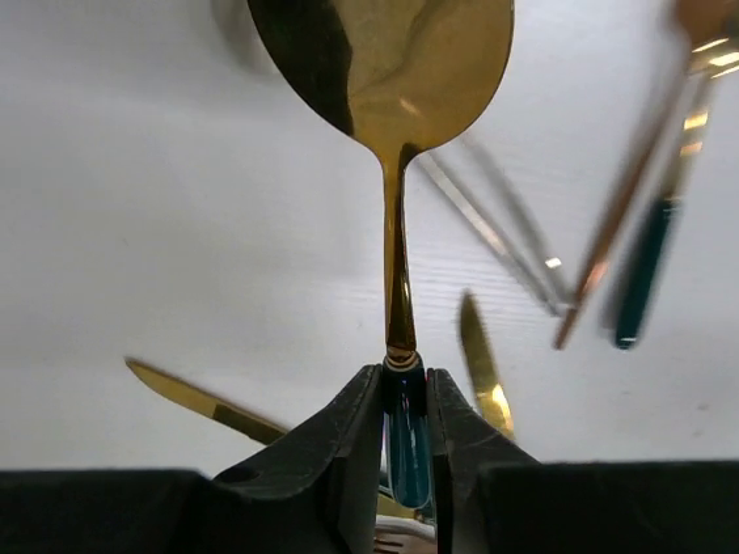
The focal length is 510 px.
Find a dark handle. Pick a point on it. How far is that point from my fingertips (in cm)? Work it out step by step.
Where the fingertips would meet: at (402, 377), depth ≈ 14.9 cm
Dark handle: at (642, 275), depth ≈ 26.7 cm
Forward = object depth - fingertip depth = 26.7 - 14.9 = 11.8 cm
Right of the fingertips ≈ 12.1 cm
Down from the fingertips ≈ -4.0 cm
Straight-line distance = √(forward² + right² + down²) = √(11.8² + 12.1² + (-4.0)²) = 17.4 cm
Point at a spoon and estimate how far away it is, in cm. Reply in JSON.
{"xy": [400, 75], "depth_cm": 9.7}
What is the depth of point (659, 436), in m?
0.36
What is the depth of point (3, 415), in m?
0.24
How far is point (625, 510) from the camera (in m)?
0.03
